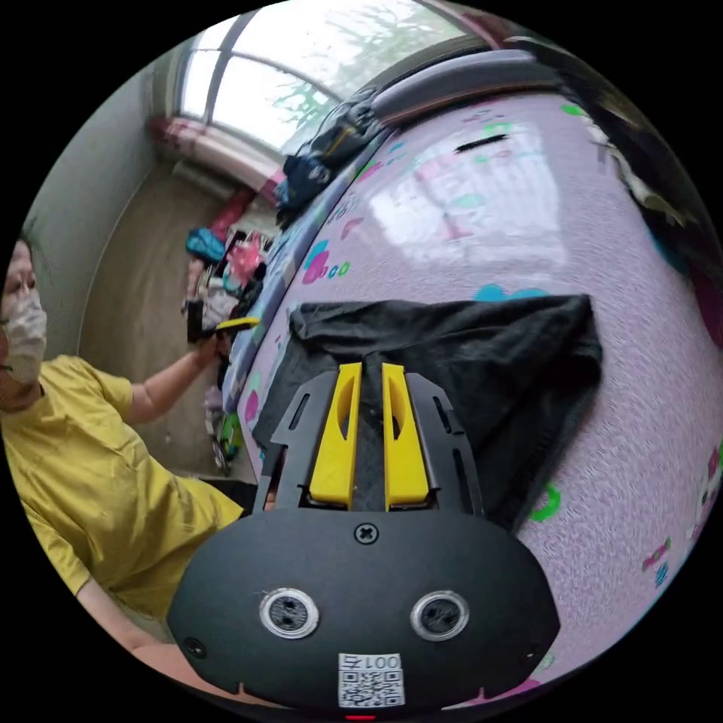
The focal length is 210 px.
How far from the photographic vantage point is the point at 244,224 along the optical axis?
1.67 meters

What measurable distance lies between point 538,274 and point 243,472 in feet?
9.89

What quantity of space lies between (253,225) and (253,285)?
1381 millimetres

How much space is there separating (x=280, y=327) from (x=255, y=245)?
3.374ft

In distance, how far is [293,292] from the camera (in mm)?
697

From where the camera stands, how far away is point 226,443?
2.47 meters

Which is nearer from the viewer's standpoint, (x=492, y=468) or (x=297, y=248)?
(x=492, y=468)

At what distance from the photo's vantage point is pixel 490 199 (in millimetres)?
238

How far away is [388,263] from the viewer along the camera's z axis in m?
0.36

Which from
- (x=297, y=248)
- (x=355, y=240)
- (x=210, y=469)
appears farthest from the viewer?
(x=210, y=469)

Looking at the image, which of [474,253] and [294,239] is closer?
[474,253]

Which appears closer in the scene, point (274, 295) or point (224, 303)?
point (274, 295)

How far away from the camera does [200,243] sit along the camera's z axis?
58.92 inches

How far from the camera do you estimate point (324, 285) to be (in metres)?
0.53

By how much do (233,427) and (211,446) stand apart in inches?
25.44

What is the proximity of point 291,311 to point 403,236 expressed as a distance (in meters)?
0.43

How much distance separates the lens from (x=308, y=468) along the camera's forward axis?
2.57 inches

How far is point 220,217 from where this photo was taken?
159.1 centimetres

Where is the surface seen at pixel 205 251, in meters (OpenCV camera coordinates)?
(-1.545, -1.132, 1.548)

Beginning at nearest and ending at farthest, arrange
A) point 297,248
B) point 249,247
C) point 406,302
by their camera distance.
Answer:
1. point 406,302
2. point 297,248
3. point 249,247

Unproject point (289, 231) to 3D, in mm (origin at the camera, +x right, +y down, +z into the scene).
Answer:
(-412, -747, 985)

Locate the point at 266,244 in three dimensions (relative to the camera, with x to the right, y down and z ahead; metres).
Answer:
(-0.774, -0.972, 1.406)

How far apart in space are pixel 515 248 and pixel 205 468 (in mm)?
3838
